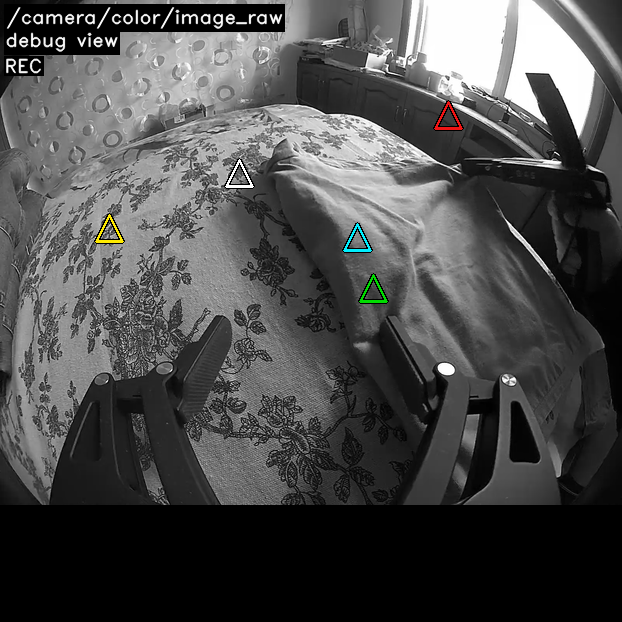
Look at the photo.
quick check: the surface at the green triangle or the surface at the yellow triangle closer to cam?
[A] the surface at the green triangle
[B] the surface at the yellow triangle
A
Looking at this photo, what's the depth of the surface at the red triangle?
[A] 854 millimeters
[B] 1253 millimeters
A
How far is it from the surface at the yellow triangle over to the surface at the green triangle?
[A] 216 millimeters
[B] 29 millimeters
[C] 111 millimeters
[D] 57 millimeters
A
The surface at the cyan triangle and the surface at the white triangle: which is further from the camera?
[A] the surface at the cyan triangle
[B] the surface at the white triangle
B
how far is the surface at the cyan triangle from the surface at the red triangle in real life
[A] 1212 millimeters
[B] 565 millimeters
A
